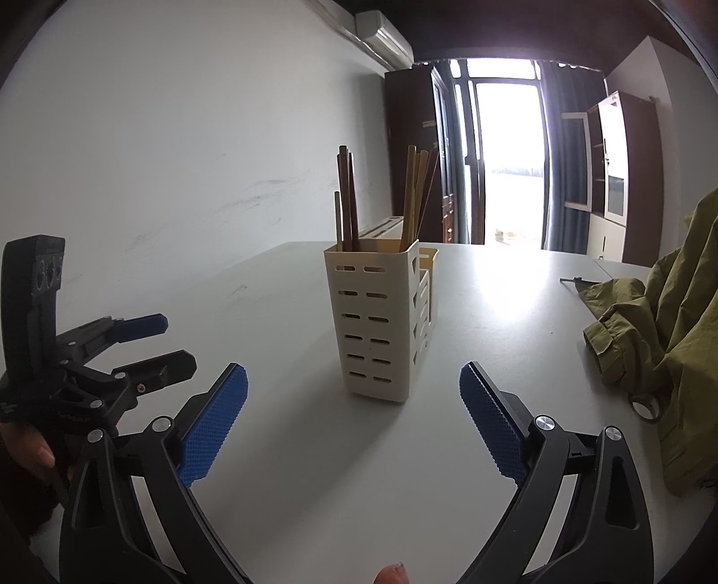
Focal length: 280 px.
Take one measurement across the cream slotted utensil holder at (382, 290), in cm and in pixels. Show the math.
Physical size: about 16.7 cm
Opposite edges: (379, 398), (380, 239)
Apparent size = sqrt((380 - 379)^2 + (398 - 239)^2) = 159 px
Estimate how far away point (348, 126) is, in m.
1.569
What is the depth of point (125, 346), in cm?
42.5
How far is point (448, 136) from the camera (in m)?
2.383
